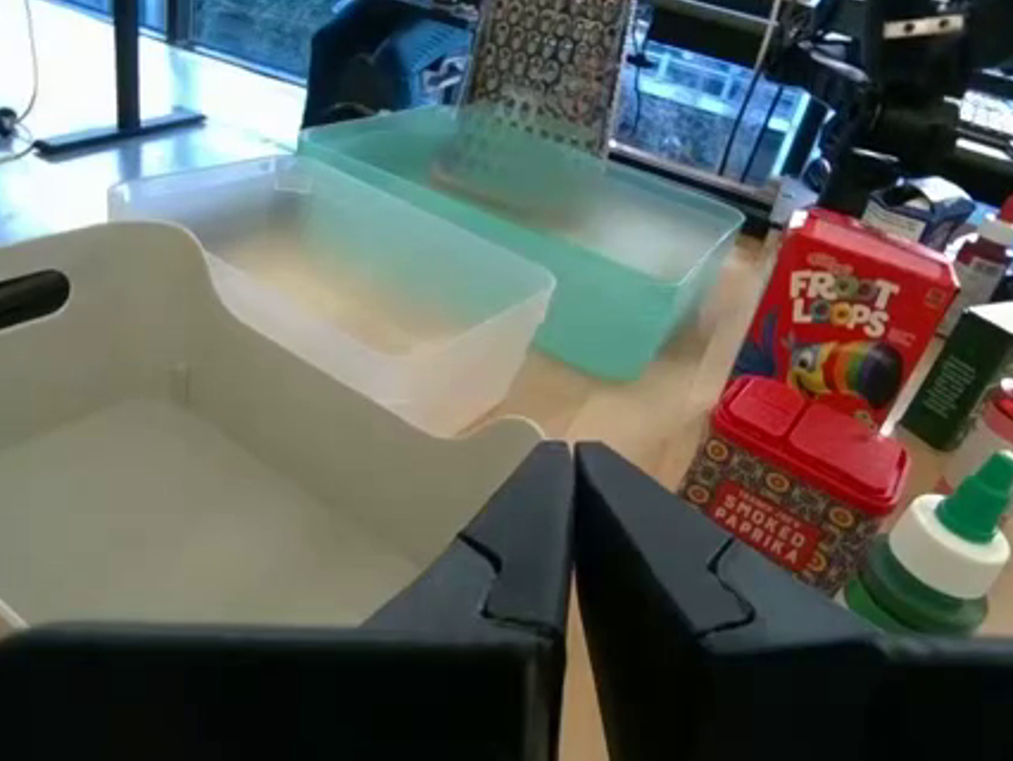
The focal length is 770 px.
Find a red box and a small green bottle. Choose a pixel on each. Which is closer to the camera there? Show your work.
Red box: at (859, 293), depth ≈ 33.7 cm
Small green bottle: at (919, 590), depth ≈ 21.4 cm
Comparison: 21.4 < 33.7
Answer: small green bottle
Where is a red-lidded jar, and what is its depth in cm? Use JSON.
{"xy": [797, 472], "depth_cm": 25.7}
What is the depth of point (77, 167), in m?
2.601
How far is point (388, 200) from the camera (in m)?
0.416
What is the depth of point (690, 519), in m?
0.079
